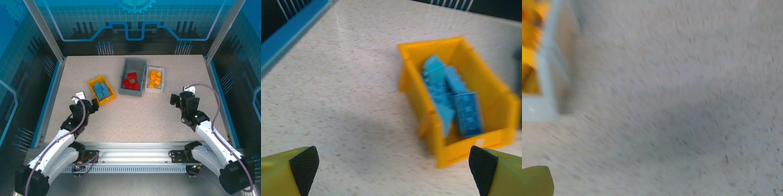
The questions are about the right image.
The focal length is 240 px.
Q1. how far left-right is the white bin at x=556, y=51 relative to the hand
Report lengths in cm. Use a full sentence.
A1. To be in line with the white bin at x=556, y=51, the fingertips should slide 11.4 cm left.

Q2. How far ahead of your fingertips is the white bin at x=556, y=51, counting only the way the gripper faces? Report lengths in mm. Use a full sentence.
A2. Counting only the direction the gripper points, the white bin at x=556, y=51 is ahead of the jaw tips by 167 mm.

